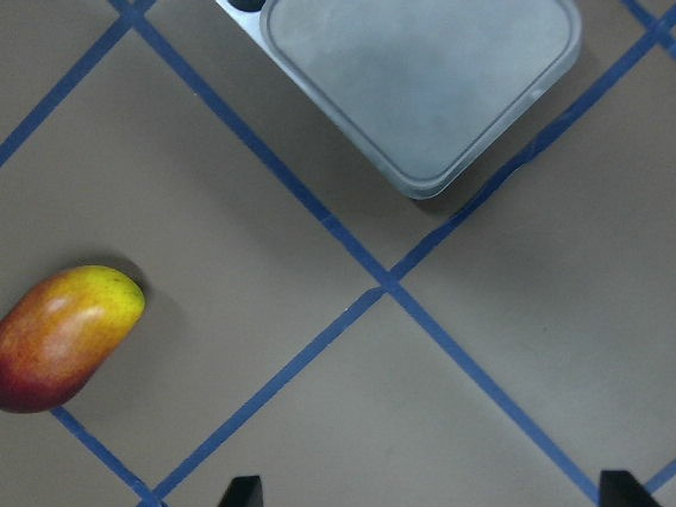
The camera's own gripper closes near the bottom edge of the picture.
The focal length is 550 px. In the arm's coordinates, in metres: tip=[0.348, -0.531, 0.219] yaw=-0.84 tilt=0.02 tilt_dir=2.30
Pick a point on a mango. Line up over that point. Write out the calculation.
Mango: pixel (66, 338)
Spot straight below the gripper: (411, 334)
Offset right in the image ≈ -0.210 m
Offset up in the image ≈ 0.012 m
Image right, in the arm's axes = (cos(yaw), sin(yaw)) = (cos(-0.84), sin(-0.84)) = (0.667, -0.745)
Image up, in the arm's axes = (-sin(yaw), cos(yaw)) = (0.745, 0.667)
Move = offset right × image right + offset up × image up = -0.210 × (0.667, -0.745) + 0.012 × (0.745, 0.667) = (-0.131, 0.164) m
Target = tip + move = (0.348, -0.531) + (-0.131, 0.164) = (0.217, -0.367) m
Distance to move = √((-0.131)² + 0.164²) = 0.210 m
Lined up to begin with (within 0.02 m)? 0.210 ≥ 0.02, so no
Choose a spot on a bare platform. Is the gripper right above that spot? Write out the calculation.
Bare platform: pixel (418, 82)
Spot straight below the gripper: (411, 334)
Offset right in the image ≈ 0.006 m
Offset up in the image ≈ 0.158 m
Image right, in the arm's axes = (cos(yaw), sin(yaw)) = (cos(-0.84), sin(-0.84)) = (0.667, -0.745)
Image up, in the arm's axes = (-sin(yaw), cos(yaw)) = (0.745, 0.667)
Move = offset right × image right + offset up × image up = 0.006 × (0.667, -0.745) + 0.158 × (0.745, 0.667) = (0.122, 0.101) m
Target = tip + move = (0.348, -0.531) + (0.122, 0.101) = (0.470, -0.430) m
Distance to move = √(0.122² + 0.101²) = 0.158 m
Lined up (within 0.02 m)? 0.158 ≥ 0.02, so no
